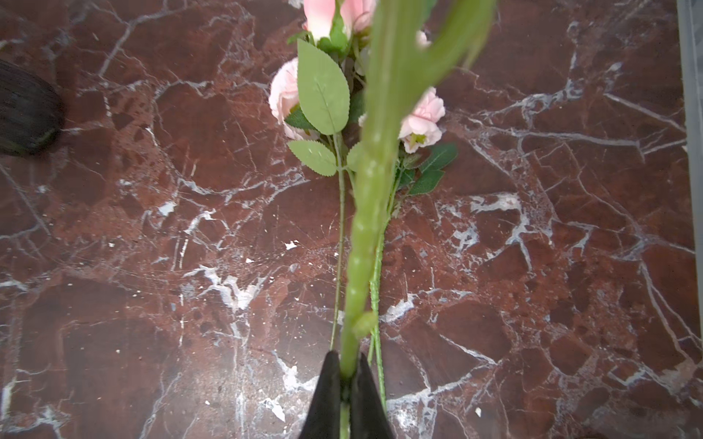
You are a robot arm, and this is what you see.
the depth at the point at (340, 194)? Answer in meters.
0.280 meters.
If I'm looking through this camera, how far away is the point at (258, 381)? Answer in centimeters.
26.2 centimeters.
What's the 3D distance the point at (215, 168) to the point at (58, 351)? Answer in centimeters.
26.7 centimeters.
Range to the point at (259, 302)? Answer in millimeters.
273 millimeters.
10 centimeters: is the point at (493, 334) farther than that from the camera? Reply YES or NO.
YES.
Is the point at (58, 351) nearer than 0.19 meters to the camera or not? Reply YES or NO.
NO.
